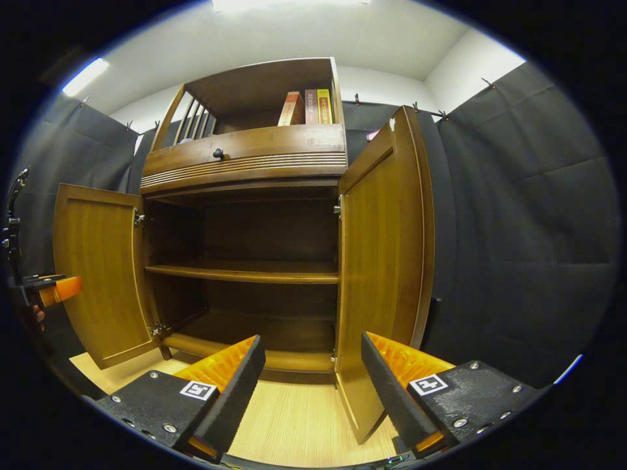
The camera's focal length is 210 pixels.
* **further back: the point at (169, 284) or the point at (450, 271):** the point at (450, 271)
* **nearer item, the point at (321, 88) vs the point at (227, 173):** the point at (227, 173)
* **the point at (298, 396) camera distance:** 41 cm
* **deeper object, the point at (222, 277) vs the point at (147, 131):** the point at (147, 131)
